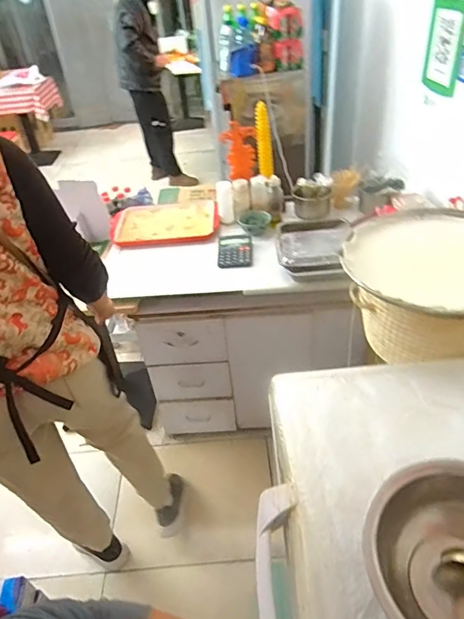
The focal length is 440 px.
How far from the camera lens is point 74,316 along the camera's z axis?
3.397ft

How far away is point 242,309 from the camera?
152.3 cm

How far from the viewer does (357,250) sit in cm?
119.7

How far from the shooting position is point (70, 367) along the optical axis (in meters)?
1.003

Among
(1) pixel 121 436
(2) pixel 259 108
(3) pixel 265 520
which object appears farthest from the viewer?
(2) pixel 259 108

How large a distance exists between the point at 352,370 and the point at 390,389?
0.086 meters

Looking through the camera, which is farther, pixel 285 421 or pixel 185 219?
pixel 185 219

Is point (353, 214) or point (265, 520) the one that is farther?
point (353, 214)

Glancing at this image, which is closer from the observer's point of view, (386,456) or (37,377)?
(386,456)

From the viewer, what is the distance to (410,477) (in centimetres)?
65.0

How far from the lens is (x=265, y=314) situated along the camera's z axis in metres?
1.527

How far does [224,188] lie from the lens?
179.8 cm

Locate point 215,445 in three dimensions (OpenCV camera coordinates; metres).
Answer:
(-0.071, 0.593, 1.937)

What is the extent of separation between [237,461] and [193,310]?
2.551 feet

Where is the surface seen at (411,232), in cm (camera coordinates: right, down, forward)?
(49.1, -21.0, 121.9)

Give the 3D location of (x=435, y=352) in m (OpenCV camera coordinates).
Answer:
(0.493, 0.105, 1.080)

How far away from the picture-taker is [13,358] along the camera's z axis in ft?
2.985

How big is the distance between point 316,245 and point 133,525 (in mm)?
1226

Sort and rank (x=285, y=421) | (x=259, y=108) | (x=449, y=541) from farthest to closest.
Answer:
(x=259, y=108) → (x=285, y=421) → (x=449, y=541)

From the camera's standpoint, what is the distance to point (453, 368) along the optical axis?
3.029 ft

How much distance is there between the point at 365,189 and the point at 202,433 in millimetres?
1251

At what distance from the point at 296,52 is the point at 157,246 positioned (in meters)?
1.328

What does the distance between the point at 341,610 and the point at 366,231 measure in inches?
36.18
